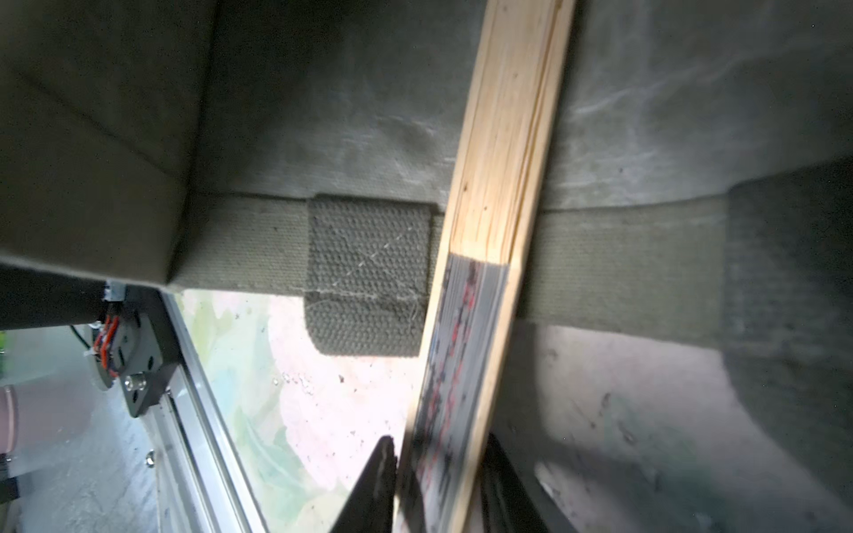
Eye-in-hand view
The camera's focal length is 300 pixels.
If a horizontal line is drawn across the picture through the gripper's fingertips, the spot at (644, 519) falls below it.
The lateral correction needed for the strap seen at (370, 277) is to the left.
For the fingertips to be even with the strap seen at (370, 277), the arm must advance 0.014 m.
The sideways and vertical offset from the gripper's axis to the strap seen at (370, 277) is 0.018 m left and 0.049 m up.
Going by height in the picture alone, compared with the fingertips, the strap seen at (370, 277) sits higher.
